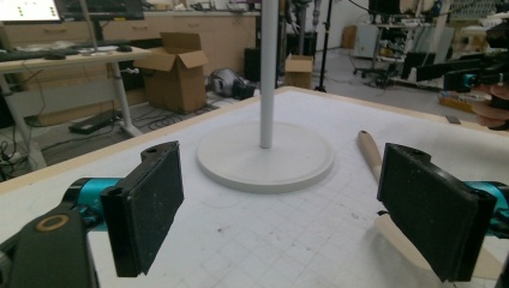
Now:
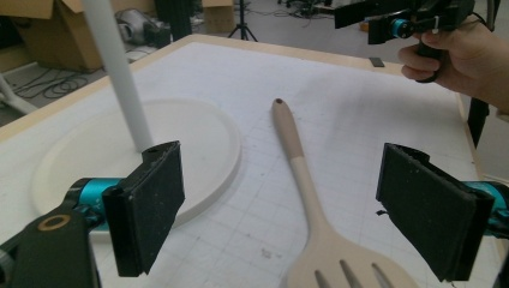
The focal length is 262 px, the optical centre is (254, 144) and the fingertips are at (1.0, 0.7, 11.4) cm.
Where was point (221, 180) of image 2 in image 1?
[318, 172]
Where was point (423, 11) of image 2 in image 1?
[489, 69]
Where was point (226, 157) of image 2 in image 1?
[323, 159]
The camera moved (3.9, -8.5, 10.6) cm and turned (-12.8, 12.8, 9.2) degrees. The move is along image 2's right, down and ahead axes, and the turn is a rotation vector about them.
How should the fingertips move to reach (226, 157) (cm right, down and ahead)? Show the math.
Same point in image 1: (323, 159)
Lens distortion: small
Corrected for the turn = (323, 159) rotated by (12.8, -12.8, -9.2) degrees = (260, 94)
Disparity in y = 94 - 157 = -63 px
Pixels from centre = 94 - 144 = -50 px
Depth = (focal length × move down - pixels from centre × move ahead) / disparity = (262 × (-8.5) - (-50) × 10.6) / (-63) = (-2227 - (-530)) / (-63) = -1697 / (-63) = 26.9 cm
Right of the camera = (x - centre x) × depth / focal length = (226 - 254) × 26.9 / 262 = -2.9 cm
Down from the camera = (y - centre y) × depth / focal length = (157 - 144) × 26.9 / 262 = 1.3 cm
Offset = (right, down, depth) - fingertips = (-2.9, 1.3, 26.9) - (1.0, 0.7, 11.4) = (-3.9, 0.6, 15.5) cm
Would the fingertips close on that exact spot? no
